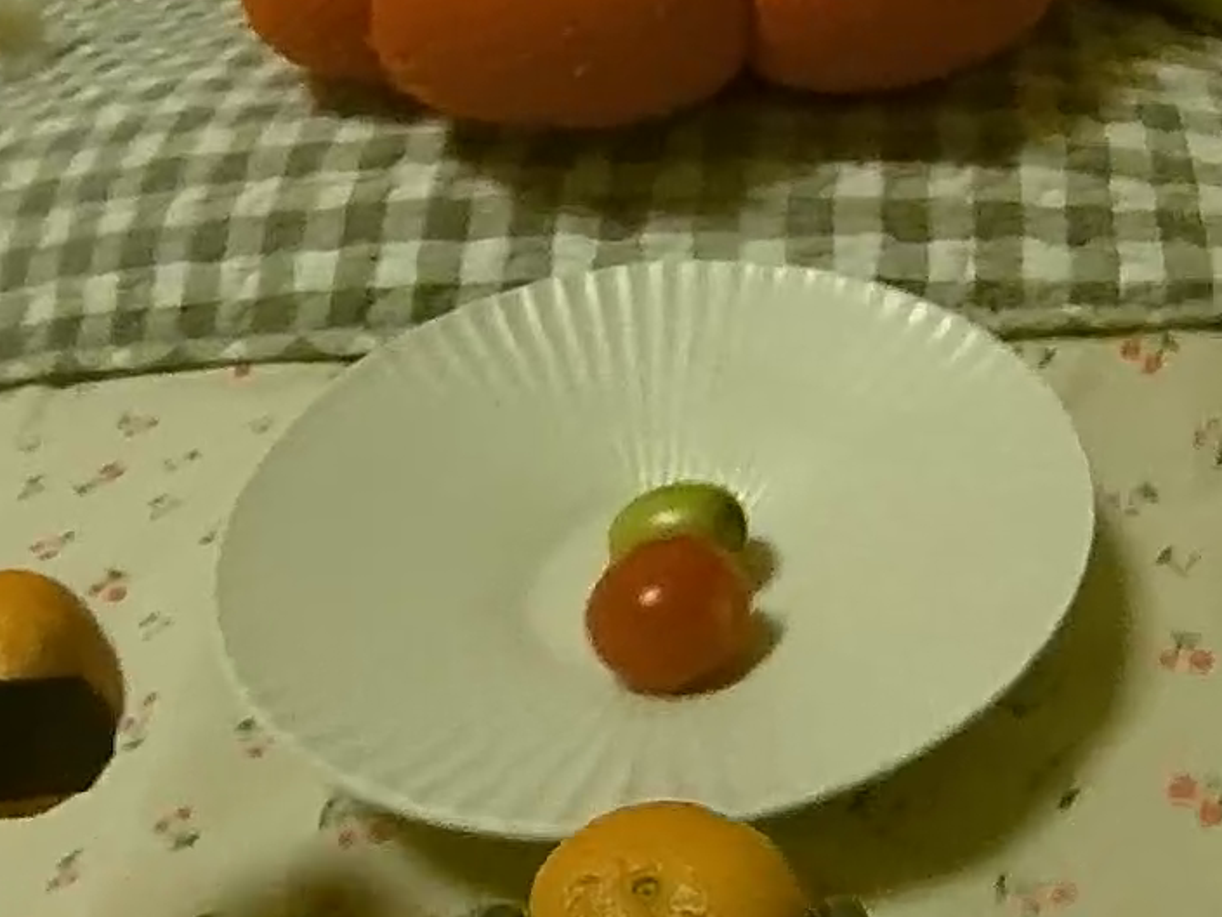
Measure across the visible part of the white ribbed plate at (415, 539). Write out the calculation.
Physical span ≈ 20.8 cm
Opposite edges: (215, 586), (1091, 504)
Span in the image = sqrt((1091 - 215)^2 + (586 - 504)^2) = 880 px
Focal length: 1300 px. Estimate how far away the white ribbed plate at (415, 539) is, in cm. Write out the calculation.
Depth = focal length * physical span / span in the image = 1300 * 20.8 / 880 = 30.7 cm
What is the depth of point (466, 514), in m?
0.348
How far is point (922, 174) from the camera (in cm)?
40.7
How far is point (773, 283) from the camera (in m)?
0.371
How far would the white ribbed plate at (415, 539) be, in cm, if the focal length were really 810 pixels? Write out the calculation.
Depth = focal length * physical span / span in the image = 810 * 20.8 / 880 = 19.1 cm
